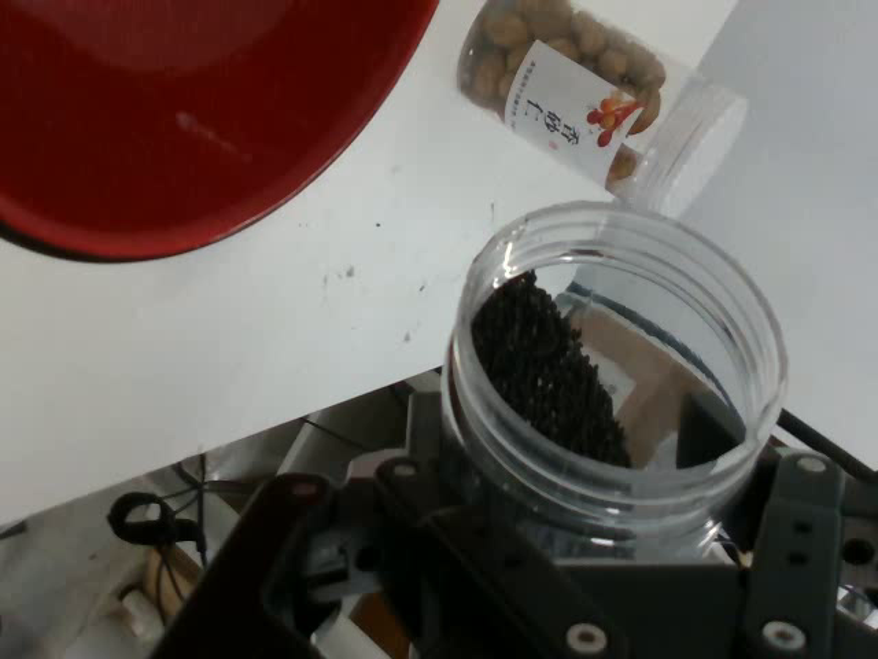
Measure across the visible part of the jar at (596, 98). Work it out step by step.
Physical size ≈ 12.9 cm
Edges: (473, 25), (715, 169)
Apparent size = sqrt((715 - 473)^2 + (169 - 25)^2) = 282 px
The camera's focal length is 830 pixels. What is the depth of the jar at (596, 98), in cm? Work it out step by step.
Distance from the camera = focal length * physical size / apparent size = 830 * 12.9 / 282 = 38.0 cm
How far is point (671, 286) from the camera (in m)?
0.188
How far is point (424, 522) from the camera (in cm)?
12.2
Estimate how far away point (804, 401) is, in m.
1.076
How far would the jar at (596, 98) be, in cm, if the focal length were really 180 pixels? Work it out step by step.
Distance from the camera = focal length * physical size / apparent size = 180 * 12.9 / 282 = 8.2 cm
